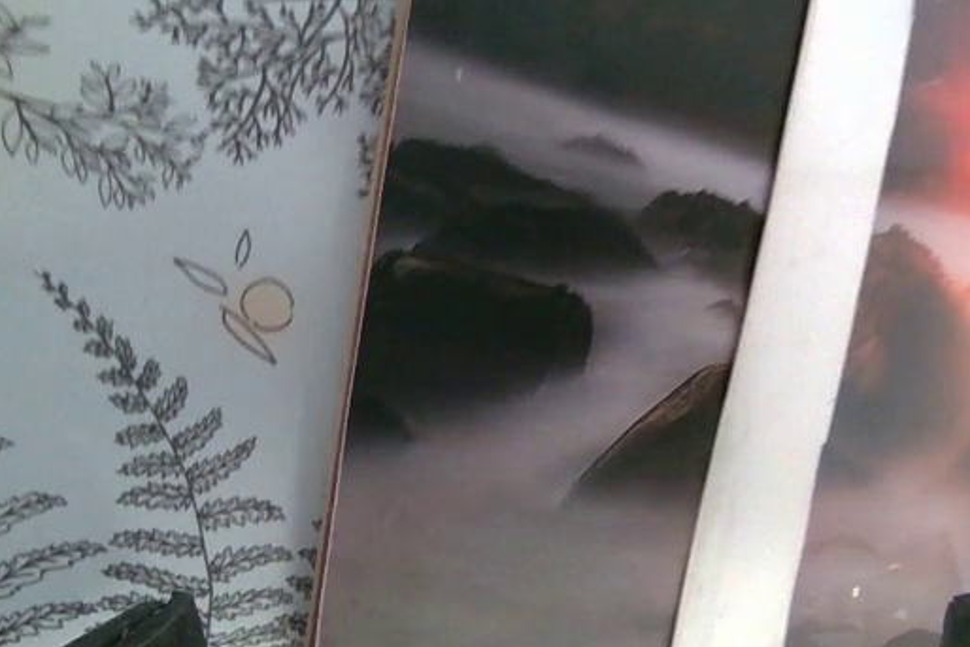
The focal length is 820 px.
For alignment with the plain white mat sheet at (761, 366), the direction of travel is right.
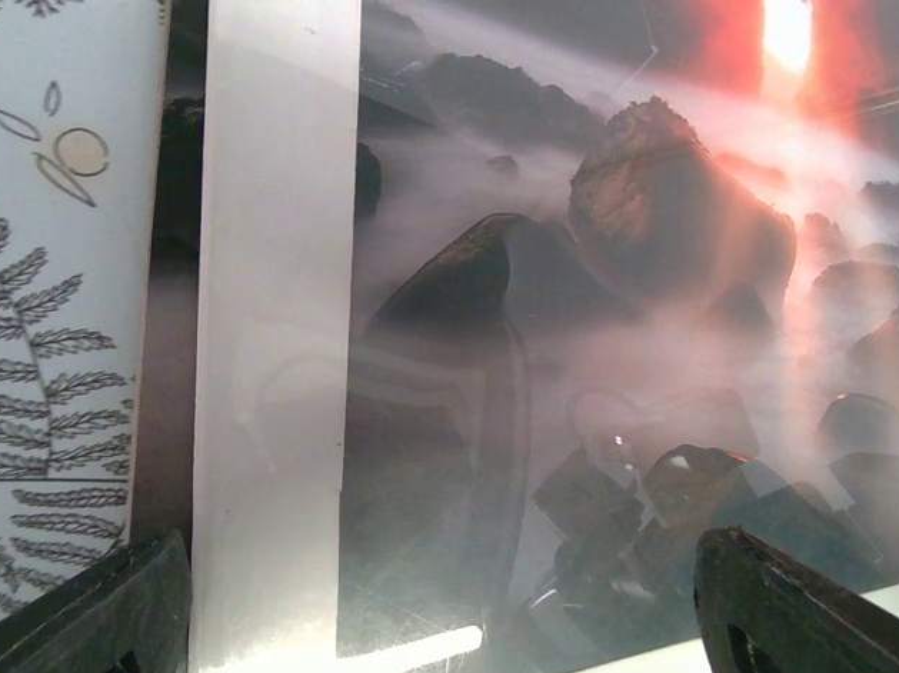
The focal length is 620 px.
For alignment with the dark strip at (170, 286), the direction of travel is left.
